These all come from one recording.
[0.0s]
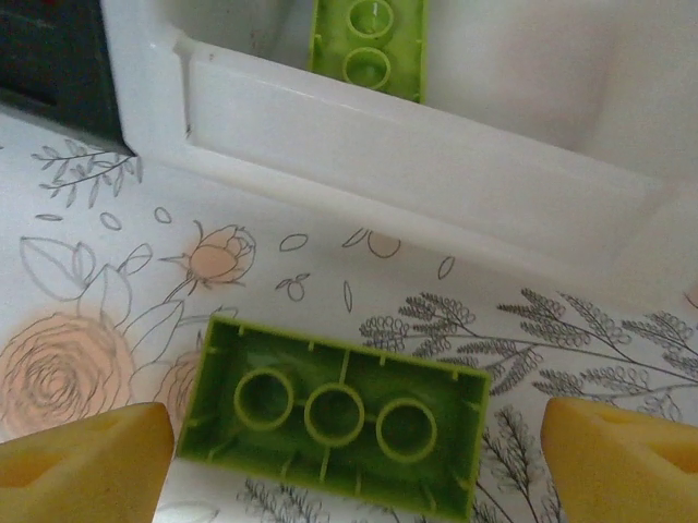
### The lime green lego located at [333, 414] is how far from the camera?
Looks like 104 mm.

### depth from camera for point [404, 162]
I'd estimate 82 mm.

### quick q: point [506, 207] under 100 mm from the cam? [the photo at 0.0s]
yes

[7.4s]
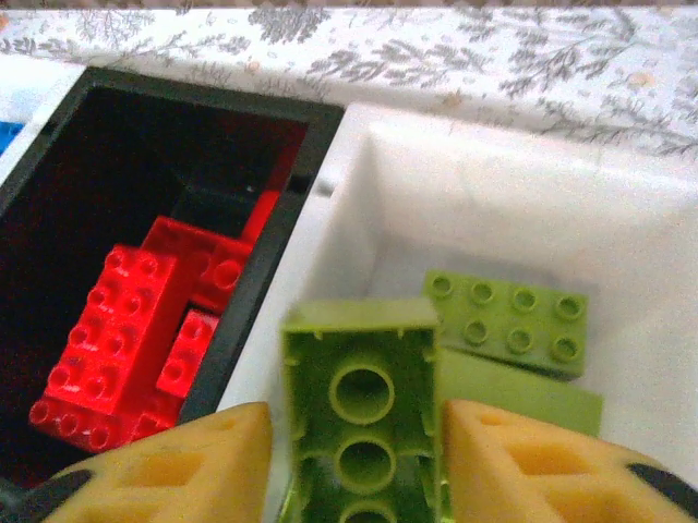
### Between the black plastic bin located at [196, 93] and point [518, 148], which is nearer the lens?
Point [518, 148] is nearer the lens.

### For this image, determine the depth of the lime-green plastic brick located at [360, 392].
93 mm, roughly.

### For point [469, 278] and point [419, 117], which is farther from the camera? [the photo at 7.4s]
Point [469, 278], it's more distant.

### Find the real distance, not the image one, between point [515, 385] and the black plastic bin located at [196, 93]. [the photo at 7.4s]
That's roughly 162 mm.

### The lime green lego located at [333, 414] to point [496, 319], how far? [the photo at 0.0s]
Close to 51 mm.

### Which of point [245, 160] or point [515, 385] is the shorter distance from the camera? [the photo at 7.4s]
Point [515, 385] is nearer.

